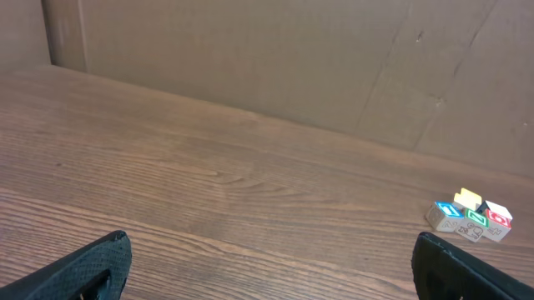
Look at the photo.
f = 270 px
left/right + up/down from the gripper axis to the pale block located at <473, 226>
Shift 11.5 inches to the right and 7.6 inches down.
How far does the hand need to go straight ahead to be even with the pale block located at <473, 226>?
8.9 inches.
